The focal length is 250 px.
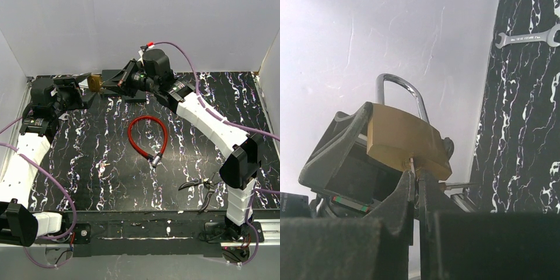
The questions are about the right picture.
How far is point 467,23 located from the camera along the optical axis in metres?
0.636

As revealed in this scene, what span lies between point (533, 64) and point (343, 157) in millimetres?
446

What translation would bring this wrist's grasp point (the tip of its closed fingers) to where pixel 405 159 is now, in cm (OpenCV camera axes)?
(-0.2, -0.6, 1.0)

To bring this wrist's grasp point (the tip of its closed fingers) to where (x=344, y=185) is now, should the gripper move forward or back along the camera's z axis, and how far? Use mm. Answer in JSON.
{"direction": "forward", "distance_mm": 61}

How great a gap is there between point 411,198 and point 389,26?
55.2cm

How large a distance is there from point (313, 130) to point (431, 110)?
296mm

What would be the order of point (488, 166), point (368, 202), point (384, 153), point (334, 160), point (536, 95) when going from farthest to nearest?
point (488, 166) > point (536, 95) > point (368, 202) > point (334, 160) > point (384, 153)

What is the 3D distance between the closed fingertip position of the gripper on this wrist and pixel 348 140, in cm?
5.3

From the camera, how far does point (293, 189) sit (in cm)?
60.9

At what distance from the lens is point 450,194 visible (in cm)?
80.6

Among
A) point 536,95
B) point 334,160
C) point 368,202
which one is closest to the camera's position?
point 334,160

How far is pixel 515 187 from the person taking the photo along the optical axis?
0.548 meters

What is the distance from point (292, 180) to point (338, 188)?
0.465 meters

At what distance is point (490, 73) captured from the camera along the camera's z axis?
2.005ft

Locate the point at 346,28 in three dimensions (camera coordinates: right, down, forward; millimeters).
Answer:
(-156, -238, 541)

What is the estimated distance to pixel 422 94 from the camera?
0.652 metres

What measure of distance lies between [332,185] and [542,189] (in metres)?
0.416

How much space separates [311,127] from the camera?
58.0 centimetres

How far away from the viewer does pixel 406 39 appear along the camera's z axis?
1.948 feet

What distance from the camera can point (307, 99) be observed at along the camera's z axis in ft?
1.829

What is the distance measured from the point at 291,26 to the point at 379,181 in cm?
43.2

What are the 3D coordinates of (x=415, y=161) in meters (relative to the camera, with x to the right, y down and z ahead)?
(-0.003, 0.014, 0.161)

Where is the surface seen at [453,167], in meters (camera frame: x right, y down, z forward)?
(0.103, 0.084, 0.763)

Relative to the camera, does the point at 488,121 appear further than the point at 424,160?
Yes

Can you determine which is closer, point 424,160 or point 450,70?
point 424,160

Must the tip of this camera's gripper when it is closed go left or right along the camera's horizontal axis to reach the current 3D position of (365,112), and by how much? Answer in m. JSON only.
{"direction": "left", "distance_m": 0.029}

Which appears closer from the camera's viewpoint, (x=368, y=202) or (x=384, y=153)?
(x=384, y=153)
